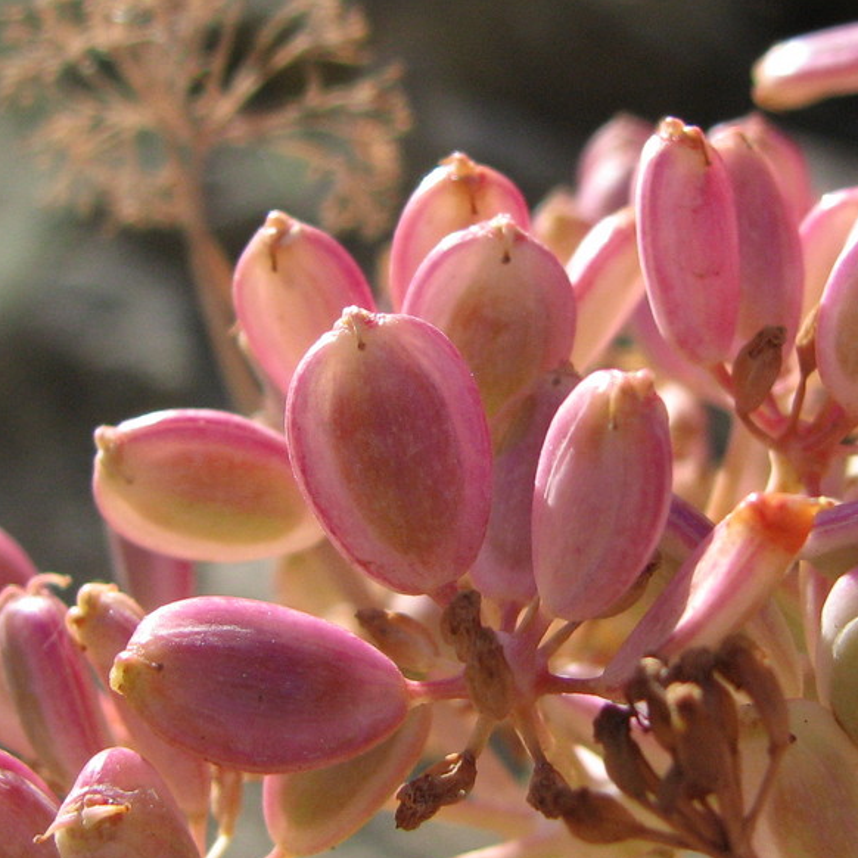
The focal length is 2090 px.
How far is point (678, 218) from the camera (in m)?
0.082
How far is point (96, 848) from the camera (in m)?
0.072
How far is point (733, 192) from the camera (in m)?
0.084
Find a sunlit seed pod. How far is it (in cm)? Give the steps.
Position in the image: (258, 684)
Opposite edges: (117, 659), (407, 709)
Apparent size = sqrt((407 - 117)^2 + (709 - 659)^2) = 294 px
Physical size ≈ 1.0 cm
Depth = focal length * physical size / apparent size = 2090 * 1.0 / 294 = 7.1 cm
